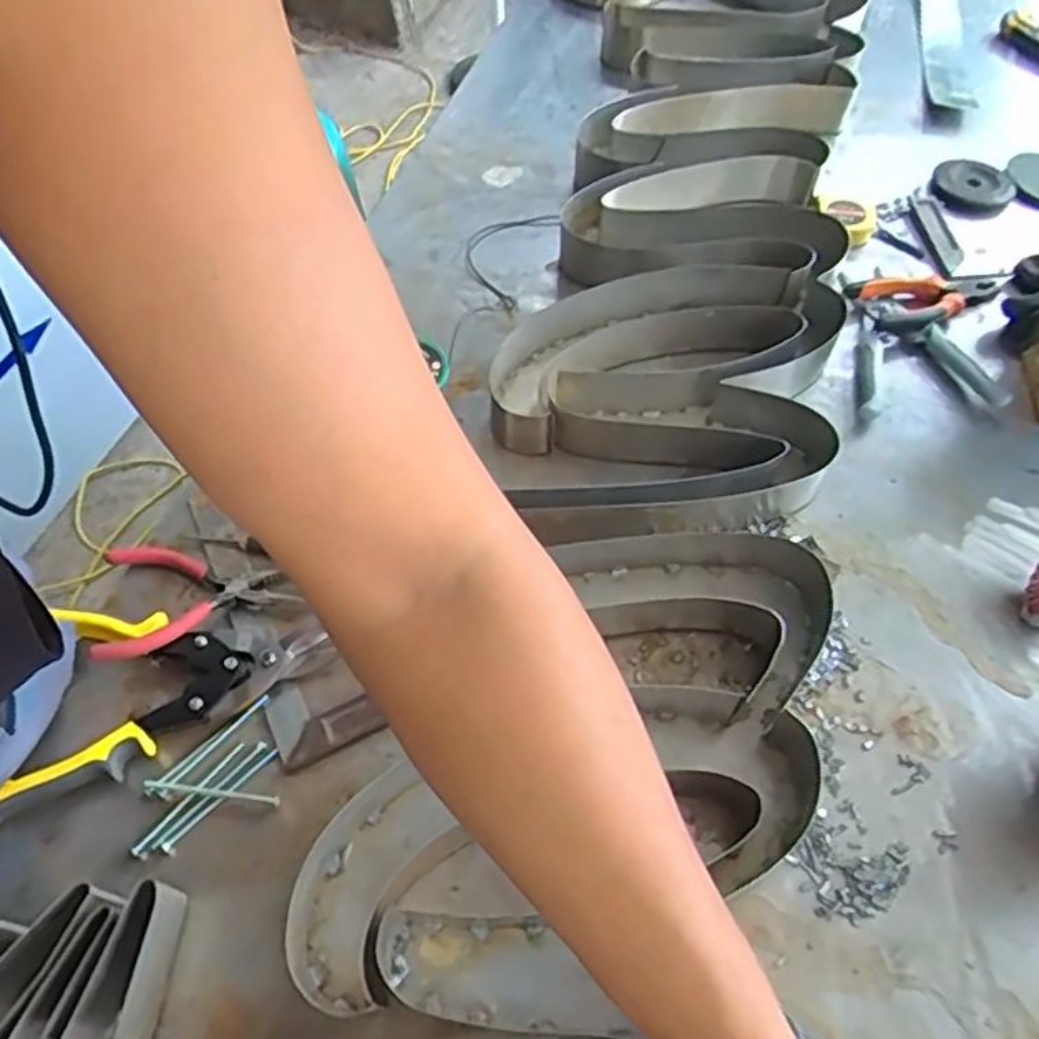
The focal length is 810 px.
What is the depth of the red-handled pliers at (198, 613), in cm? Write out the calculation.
Edge pixels: (89, 652), (291, 598)
Real span across the line of sight ≈ 15.4 cm
Apparent span = √((291 - 89)² + (652 - 598)²) = 209 px
Depth = focal length · real span / apparent span = 810 · 15.4 / 209 = 59.7 cm
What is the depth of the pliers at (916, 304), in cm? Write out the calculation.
Edge pixels: (844, 294), (1001, 289)
Real span across the line of sight ≈ 15.1 cm
Apparent span = √((1001 - 844)² + (294 - 289)²) = 157 px
Depth = focal length · real span / apparent span = 810 · 15.1 / 157 = 77.9 cm
